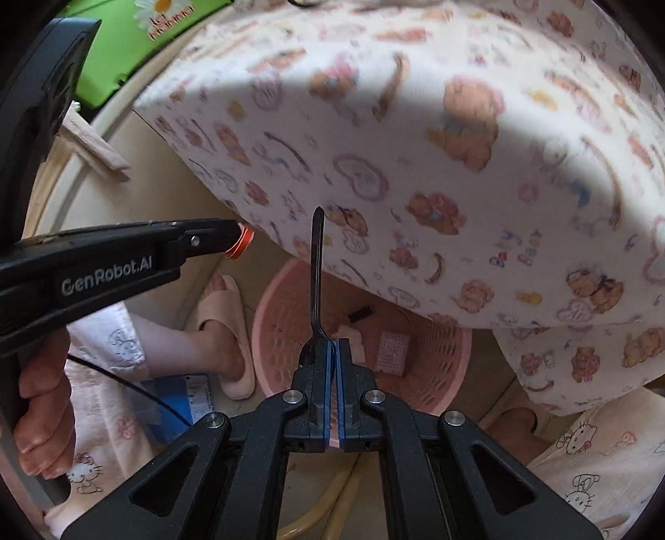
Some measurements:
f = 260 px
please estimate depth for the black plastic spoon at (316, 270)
around 14.7 cm
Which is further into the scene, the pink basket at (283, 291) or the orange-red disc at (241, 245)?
the pink basket
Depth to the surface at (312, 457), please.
around 41.9 cm
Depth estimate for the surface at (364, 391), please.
around 8.4 cm
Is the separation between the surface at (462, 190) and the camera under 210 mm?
yes
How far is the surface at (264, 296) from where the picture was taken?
around 29.3 cm
